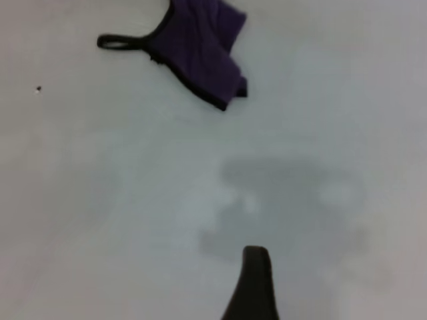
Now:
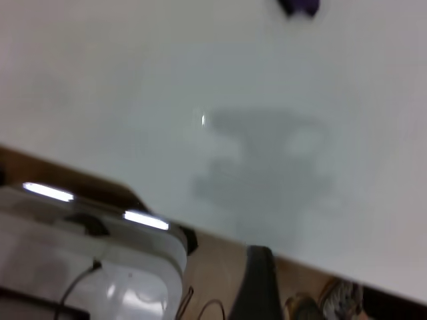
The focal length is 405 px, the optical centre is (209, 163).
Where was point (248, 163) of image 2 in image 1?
[216, 285]
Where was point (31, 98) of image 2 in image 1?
out of view
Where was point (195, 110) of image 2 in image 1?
[141, 233]
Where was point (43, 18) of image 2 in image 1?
out of view
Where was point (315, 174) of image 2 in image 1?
[299, 284]
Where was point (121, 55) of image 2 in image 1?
[44, 187]
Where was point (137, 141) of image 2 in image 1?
[76, 285]
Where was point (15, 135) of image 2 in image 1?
out of view
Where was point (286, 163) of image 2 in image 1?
hidden
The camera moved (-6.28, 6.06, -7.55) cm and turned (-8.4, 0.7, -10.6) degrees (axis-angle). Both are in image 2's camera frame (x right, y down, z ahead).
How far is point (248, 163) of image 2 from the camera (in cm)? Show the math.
Same point in image 1: (216, 285)
Lens distortion: small
Corrected for the turn = (216, 285) rotated by (8.4, -0.7, 10.6) degrees = (194, 222)
Shift in y = 222 − 163 = 59 px
Pixels from centre = 222 − 163 = 59 px
Depth = (focal length × move down − pixels from centre × move ahead) / shift = (405 × 6.06 − 59 × (-7.55)) / 59 = (2454.3 − (-445.45)) / 59 = 2899.75 / 59 = 49.1 cm
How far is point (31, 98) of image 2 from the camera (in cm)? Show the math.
Same point in image 1: out of view, so can't triangulate
Depth by eye ≈ 48.1 cm
